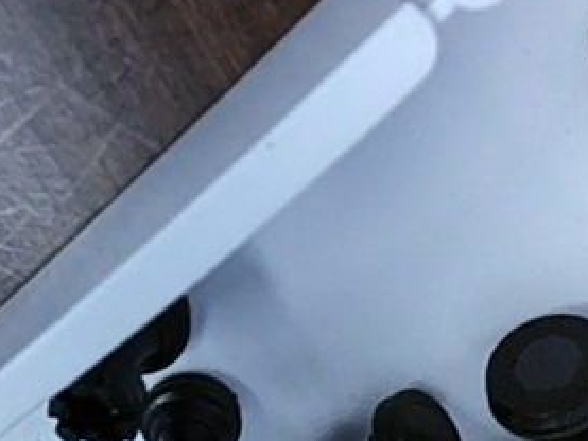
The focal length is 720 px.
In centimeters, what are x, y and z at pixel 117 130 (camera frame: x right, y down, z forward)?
(-2.5, -1.2, 9.8)

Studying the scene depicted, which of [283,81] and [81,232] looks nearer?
[283,81]

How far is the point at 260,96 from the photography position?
72mm

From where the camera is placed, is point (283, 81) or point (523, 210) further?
point (523, 210)

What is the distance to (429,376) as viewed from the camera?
11.0cm

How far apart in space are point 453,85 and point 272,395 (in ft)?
0.175

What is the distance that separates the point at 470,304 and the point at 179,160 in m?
0.049

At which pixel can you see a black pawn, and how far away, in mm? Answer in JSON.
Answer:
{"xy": [192, 416], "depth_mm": 105}

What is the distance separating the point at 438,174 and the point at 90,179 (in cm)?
4.9

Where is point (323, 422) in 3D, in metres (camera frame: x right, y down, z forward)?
(0.005, 0.032, 0.112)

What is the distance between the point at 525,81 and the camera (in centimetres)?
9.4

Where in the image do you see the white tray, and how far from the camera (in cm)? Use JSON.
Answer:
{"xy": [221, 172], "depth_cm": 5.8}

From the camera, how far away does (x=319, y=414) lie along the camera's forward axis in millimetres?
112

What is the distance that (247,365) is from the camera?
0.108m

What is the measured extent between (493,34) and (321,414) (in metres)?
0.062

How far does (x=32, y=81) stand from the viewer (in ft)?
0.311

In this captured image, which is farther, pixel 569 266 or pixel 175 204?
pixel 569 266

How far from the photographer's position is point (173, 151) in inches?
3.76

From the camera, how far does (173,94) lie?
0.096 metres
